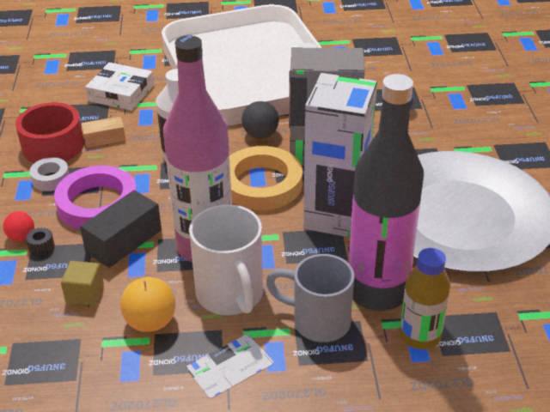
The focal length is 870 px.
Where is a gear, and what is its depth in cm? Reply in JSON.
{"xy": [40, 241], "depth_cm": 111.9}
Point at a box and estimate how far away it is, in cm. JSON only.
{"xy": [121, 228], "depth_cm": 109.7}
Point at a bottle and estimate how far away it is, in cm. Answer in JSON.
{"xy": [425, 300], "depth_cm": 95.2}
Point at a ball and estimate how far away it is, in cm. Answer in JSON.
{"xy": [259, 119], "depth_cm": 128.0}
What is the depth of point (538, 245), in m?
1.112
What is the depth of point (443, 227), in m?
1.159
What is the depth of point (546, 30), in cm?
156.1
